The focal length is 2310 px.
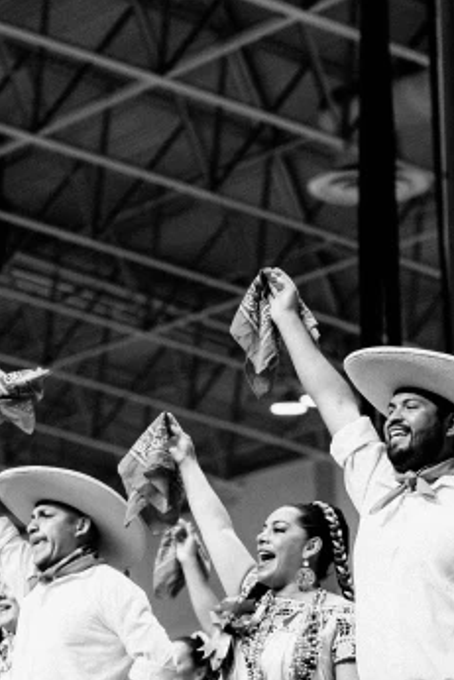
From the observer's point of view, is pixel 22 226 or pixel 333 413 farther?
pixel 22 226

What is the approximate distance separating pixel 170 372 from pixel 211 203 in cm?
367

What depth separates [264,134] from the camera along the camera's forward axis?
16.1 metres

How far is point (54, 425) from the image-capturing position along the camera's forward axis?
21.7m

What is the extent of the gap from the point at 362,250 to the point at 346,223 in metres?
7.99

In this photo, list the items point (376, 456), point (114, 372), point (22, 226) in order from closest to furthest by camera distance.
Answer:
point (376, 456) → point (22, 226) → point (114, 372)

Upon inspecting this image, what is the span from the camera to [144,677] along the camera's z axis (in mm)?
5466

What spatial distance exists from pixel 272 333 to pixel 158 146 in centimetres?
1170

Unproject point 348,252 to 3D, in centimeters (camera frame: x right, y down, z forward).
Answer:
(91, -65, 1731)

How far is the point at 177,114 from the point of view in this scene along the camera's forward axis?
53.0ft

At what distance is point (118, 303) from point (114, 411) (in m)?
2.60

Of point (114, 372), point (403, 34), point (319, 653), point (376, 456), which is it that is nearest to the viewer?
point (376, 456)

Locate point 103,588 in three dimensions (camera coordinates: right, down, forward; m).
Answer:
(-0.30, 0.60, 5.57)

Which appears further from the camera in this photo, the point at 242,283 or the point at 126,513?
the point at 242,283

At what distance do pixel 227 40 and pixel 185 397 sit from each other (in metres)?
6.55

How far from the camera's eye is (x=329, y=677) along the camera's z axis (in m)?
5.41

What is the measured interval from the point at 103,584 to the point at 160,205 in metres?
11.9

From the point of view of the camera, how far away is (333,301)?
60.1 feet

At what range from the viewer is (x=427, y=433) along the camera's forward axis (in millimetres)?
4544

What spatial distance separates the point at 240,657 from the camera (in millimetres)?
5486

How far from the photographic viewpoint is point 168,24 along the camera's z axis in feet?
48.1

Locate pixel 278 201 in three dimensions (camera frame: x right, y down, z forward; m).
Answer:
(0.37, -1.00, 16.68)

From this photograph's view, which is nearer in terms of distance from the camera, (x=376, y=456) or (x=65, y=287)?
(x=376, y=456)
